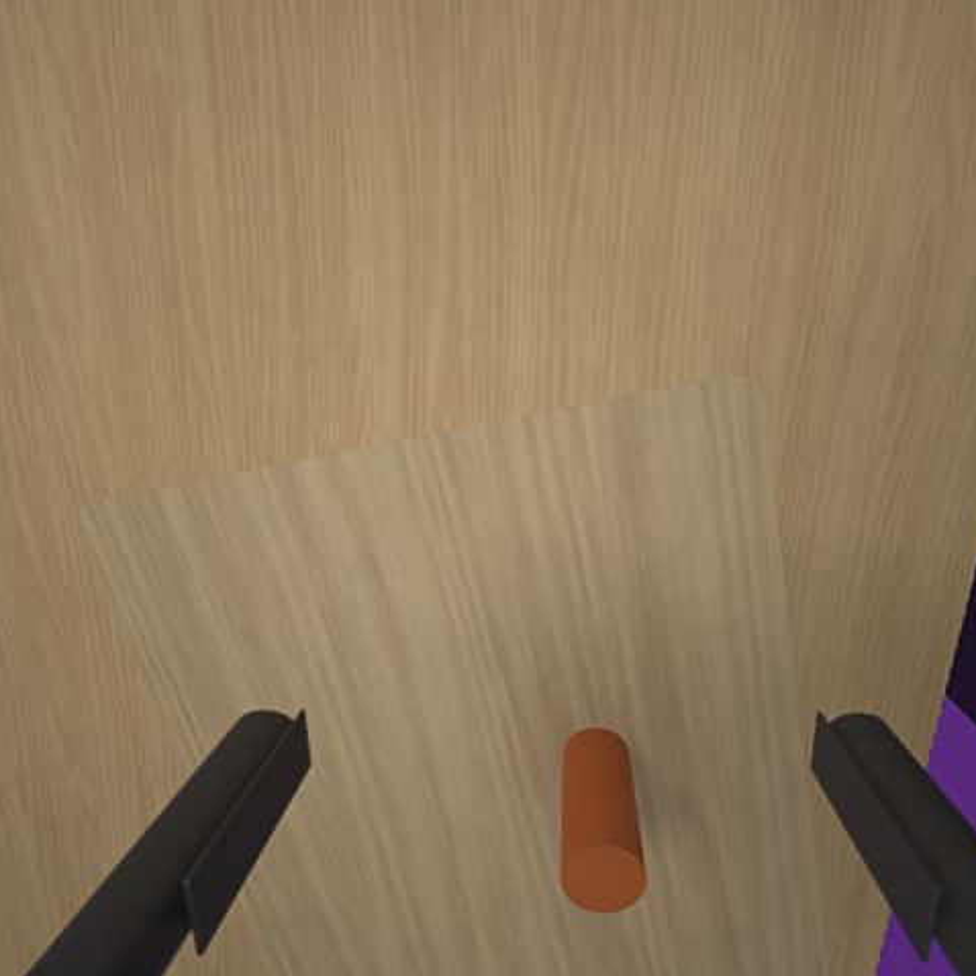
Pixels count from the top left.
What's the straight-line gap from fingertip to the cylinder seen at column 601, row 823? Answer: Estimated at 17.7 cm.
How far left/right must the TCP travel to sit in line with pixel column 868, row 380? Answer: Around 14.3 cm right.
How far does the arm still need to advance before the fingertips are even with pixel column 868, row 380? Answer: About 17.0 cm.
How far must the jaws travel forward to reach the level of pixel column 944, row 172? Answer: Roughly 16.8 cm ahead of the tips.
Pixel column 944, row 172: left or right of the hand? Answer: Right, I think.
